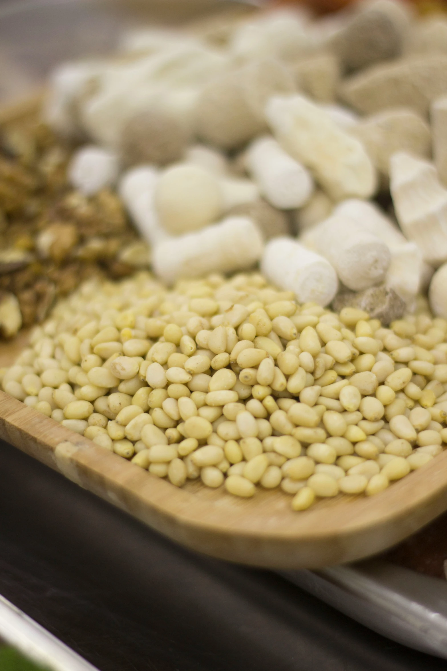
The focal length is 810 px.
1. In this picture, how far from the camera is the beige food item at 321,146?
Roughly 32.0 cm.
